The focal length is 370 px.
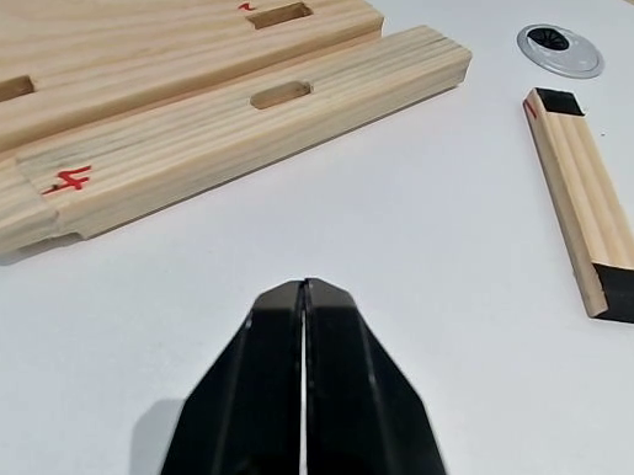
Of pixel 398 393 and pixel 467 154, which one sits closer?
pixel 398 393

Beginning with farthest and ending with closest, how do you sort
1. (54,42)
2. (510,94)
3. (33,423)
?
(510,94)
(54,42)
(33,423)

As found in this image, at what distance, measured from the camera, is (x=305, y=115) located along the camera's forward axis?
0.167 metres

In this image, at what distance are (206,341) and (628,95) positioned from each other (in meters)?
0.285

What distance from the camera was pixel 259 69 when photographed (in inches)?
7.12

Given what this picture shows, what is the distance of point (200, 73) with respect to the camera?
0.548 ft

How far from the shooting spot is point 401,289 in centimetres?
14.9

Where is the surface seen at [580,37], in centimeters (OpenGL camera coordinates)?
(18.0, 13.6, -27.3)

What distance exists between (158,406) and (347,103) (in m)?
0.145

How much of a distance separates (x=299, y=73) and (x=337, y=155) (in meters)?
0.042

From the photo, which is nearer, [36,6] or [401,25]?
[36,6]

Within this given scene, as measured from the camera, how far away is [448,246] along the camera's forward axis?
164 millimetres

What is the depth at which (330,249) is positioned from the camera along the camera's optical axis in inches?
6.13

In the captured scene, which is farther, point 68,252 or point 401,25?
point 401,25

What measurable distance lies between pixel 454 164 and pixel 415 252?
0.195 feet

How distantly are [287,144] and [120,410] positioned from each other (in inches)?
4.82

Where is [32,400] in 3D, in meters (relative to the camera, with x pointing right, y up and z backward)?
(-0.089, -0.051, -0.110)

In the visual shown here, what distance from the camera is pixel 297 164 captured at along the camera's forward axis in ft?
0.588

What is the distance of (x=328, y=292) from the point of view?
87mm

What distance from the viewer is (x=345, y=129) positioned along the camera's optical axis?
0.625 feet

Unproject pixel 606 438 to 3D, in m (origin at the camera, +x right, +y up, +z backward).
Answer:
(0.099, -0.069, -0.127)

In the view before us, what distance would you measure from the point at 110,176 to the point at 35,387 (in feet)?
0.246

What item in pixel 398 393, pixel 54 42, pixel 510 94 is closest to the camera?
pixel 398 393
